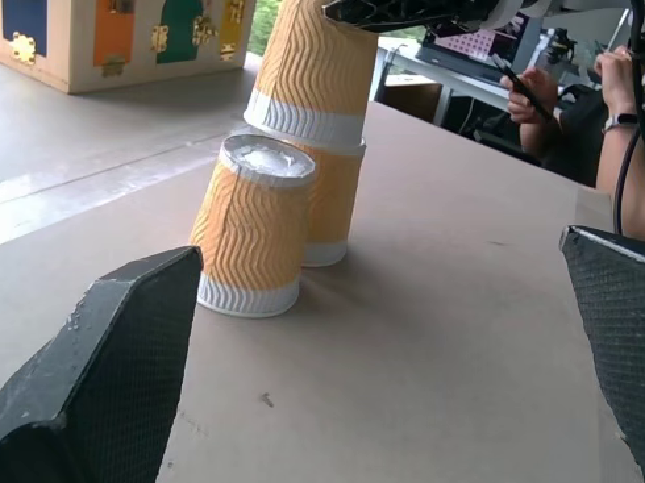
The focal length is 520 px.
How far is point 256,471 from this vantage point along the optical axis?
0.209m

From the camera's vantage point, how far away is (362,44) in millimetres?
290

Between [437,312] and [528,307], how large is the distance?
8.2cm

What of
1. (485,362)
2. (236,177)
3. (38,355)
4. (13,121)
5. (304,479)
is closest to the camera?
(38,355)

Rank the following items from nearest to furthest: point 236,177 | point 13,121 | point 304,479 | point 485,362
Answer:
1. point 304,479
2. point 236,177
3. point 485,362
4. point 13,121

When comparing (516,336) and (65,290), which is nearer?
(65,290)

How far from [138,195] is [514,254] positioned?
310 mm

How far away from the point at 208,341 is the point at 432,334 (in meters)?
0.137

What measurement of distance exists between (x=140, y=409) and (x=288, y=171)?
0.205 meters

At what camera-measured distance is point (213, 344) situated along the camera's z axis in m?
0.265

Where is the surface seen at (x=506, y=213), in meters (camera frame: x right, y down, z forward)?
(0.188, -0.028, 0.521)

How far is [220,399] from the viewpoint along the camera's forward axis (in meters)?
0.236

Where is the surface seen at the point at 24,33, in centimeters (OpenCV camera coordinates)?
(-28.4, -19.8, 48.9)

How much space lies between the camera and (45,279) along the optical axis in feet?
0.894

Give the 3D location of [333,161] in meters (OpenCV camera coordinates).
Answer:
(0.007, -0.050, 0.320)

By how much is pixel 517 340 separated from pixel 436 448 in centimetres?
12.4

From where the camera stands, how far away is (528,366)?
31.5cm

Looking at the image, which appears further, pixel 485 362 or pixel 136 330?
pixel 485 362

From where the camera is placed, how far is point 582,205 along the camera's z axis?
0.607 m

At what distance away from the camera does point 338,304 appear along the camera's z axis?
32.1 cm

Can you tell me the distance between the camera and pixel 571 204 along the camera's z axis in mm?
602

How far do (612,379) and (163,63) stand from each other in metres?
0.580
